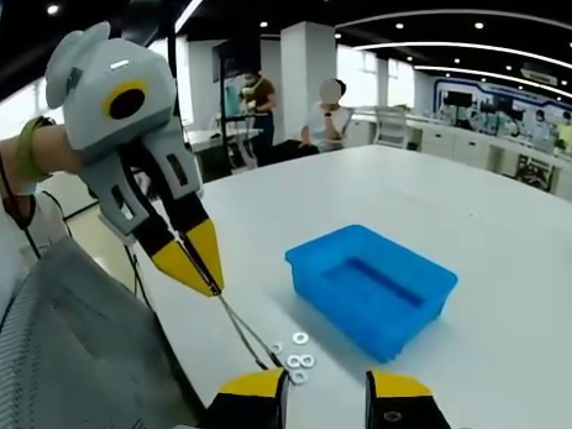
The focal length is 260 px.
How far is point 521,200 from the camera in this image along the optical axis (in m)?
0.543

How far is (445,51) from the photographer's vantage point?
3.827 meters

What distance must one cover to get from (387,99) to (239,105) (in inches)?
190.86

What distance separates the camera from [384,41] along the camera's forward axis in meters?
4.008

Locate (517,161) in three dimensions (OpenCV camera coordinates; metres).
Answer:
(3.659, -1.022, 2.947)

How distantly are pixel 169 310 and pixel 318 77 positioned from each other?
3964 millimetres

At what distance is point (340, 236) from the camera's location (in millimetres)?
343

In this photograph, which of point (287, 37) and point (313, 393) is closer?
point (313, 393)

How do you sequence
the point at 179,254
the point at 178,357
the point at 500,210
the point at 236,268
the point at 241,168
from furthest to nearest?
the point at 241,168
the point at 500,210
the point at 236,268
the point at 178,357
the point at 179,254

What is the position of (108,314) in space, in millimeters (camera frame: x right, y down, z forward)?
(-206, 102, 229)

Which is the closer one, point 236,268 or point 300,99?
point 236,268

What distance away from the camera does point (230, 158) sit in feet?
7.811

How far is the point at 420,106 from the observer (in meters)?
5.459

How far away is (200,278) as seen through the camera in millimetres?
161

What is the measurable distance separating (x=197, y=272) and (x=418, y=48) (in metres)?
5.926

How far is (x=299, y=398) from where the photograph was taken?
18.4 cm

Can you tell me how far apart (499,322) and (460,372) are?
0.100m

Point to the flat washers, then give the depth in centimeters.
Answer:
(295, 361), 22.1 centimeters

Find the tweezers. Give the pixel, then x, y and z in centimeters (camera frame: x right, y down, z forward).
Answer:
[243, 328], at (-5.0, 12.4, 26.8)
